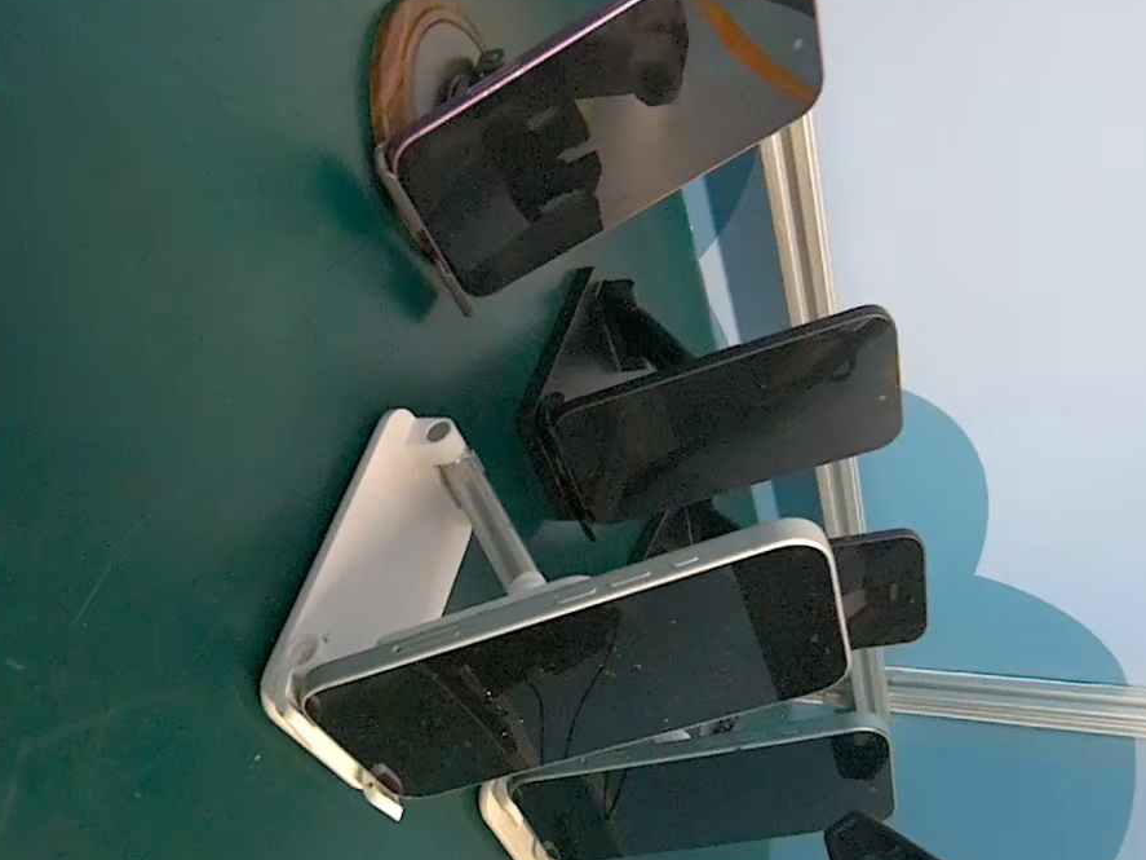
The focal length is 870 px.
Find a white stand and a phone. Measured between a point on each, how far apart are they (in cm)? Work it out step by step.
White stand: at (415, 511), depth ≈ 29.3 cm
Phone: at (691, 69), depth ≈ 27.2 cm
Difference across the image ≈ 15.9 cm
Depth difference = 29.3 - 27.2 = 2.1 cm
Distance = √(difference across the image² + depth difference²) = √(15.9² + 2.1²) = 16.0 cm
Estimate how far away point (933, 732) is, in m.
0.887
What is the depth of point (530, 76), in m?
0.263
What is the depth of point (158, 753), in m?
0.215
